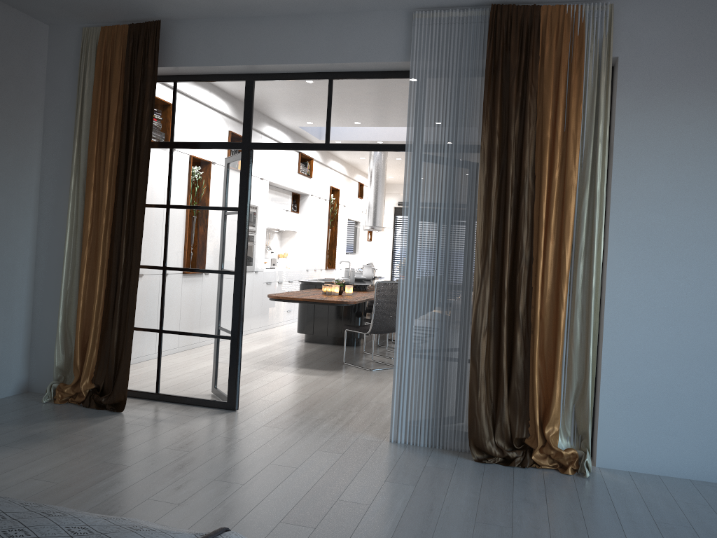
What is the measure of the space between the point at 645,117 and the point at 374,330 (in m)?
3.91

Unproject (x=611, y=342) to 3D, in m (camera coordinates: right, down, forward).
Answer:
(1.66, 0.59, 4.07)

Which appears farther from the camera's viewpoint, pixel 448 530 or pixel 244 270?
pixel 244 270

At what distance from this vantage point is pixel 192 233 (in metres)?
5.09

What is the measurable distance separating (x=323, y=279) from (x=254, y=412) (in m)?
4.91

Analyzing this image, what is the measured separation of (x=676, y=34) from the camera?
4.00 meters

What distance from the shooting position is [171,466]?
11.9ft

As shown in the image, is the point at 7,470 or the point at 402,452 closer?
the point at 7,470

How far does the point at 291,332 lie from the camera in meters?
9.93

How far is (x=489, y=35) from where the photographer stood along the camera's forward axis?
4.18m

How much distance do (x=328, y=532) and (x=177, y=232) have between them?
3.00 metres

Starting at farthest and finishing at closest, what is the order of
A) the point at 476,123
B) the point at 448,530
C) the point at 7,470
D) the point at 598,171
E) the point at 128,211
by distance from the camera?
the point at 128,211 → the point at 476,123 → the point at 598,171 → the point at 7,470 → the point at 448,530

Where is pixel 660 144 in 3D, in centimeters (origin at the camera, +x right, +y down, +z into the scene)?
(195, -70, 402)

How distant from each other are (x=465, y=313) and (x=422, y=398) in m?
0.67

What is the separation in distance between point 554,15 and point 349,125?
64.4 inches

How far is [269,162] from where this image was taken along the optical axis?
9.87 metres

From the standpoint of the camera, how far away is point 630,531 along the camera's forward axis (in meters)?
3.10

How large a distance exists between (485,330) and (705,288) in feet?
4.60

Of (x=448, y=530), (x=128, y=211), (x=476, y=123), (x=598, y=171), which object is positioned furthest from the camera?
(x=128, y=211)

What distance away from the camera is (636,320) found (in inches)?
159

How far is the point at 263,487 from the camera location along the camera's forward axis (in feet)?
11.1

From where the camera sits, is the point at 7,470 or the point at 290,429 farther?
the point at 290,429

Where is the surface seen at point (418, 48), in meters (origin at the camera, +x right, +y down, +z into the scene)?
(0.42, -1.44, 4.39)
